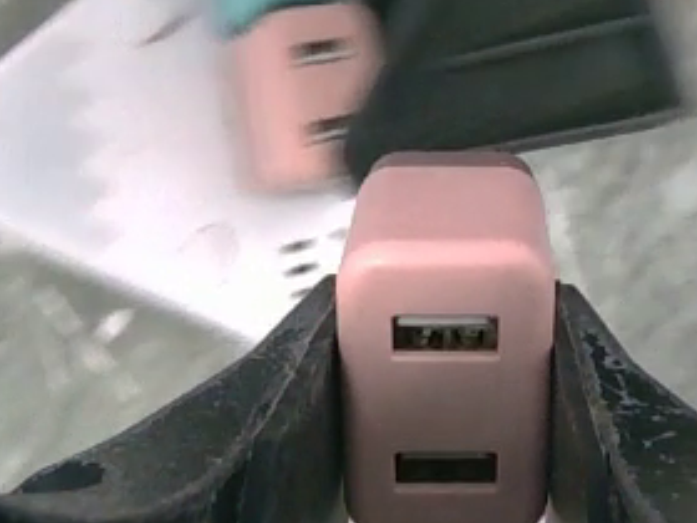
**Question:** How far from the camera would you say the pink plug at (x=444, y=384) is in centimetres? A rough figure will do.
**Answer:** 11cm

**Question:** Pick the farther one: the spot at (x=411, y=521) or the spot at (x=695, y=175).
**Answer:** the spot at (x=695, y=175)

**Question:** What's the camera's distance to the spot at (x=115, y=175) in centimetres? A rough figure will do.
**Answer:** 26cm

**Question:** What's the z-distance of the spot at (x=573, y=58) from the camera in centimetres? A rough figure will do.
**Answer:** 20cm

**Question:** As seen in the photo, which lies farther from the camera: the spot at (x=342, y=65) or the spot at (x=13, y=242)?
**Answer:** the spot at (x=13, y=242)

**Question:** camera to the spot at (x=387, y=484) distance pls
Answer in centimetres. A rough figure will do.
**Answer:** 12cm

